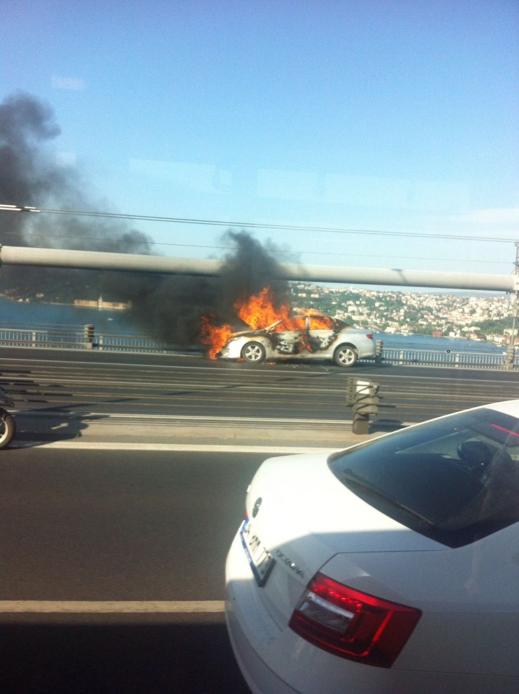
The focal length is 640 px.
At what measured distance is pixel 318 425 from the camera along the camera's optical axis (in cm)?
1130

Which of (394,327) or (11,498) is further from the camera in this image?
(394,327)

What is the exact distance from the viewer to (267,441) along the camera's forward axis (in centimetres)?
969

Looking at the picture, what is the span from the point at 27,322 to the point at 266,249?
9643mm

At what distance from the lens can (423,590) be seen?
2.24 meters

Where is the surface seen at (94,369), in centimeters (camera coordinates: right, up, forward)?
(-439, -61, 1708)

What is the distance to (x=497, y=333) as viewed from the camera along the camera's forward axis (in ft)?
46.3

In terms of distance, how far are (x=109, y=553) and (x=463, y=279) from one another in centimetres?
1499

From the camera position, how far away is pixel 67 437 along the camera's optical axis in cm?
925

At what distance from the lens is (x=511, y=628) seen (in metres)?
2.23

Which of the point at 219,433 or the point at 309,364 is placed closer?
the point at 219,433

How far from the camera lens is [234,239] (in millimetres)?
25047

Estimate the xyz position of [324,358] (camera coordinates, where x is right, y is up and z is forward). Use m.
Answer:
(2.06, -0.36, 20.33)

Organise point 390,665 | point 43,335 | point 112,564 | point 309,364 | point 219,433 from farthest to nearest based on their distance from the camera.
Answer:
1. point 43,335
2. point 309,364
3. point 219,433
4. point 112,564
5. point 390,665

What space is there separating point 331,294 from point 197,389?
6227 millimetres

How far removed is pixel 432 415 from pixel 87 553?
897 centimetres

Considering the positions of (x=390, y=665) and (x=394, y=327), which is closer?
(x=390, y=665)

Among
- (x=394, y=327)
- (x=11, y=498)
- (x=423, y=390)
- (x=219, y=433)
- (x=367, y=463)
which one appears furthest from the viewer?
(x=423, y=390)

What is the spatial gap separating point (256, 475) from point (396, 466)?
29.2 inches

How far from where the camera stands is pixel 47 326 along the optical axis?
22.6 m

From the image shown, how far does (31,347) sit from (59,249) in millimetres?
3931

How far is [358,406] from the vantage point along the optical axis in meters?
10.2

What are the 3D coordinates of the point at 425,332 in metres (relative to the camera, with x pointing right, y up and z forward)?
(3.39, 0.30, 13.12)
